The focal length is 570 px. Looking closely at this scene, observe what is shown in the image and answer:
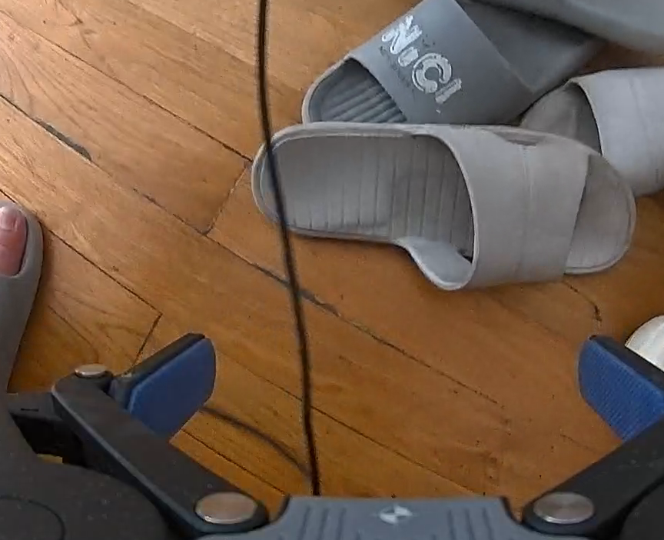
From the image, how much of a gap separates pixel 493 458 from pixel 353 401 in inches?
4.13

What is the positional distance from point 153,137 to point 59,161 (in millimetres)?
84

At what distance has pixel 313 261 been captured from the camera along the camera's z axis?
40.0 centimetres

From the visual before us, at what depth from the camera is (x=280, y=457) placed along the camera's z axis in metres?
0.368

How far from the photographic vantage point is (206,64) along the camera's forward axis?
43.7cm

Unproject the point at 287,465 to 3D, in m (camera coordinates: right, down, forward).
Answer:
(-0.032, 0.131, 0.367)

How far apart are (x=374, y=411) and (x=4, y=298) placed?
0.279 m

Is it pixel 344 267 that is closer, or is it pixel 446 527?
pixel 446 527

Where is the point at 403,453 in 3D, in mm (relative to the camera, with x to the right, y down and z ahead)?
(46, 124, 368)

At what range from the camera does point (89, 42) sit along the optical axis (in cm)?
44.6

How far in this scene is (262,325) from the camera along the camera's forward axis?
0.390 m

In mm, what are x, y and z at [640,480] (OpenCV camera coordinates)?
(39, 28, 62)

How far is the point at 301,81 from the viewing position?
1.421 ft

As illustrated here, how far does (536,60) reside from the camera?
405 mm

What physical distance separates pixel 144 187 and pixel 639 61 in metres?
0.444

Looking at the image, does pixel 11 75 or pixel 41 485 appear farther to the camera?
pixel 11 75

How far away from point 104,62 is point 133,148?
0.306 feet

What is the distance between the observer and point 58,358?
387 millimetres

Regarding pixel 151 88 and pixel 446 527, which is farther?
pixel 151 88

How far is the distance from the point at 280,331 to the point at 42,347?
18.5 centimetres

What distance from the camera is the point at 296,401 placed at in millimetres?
377
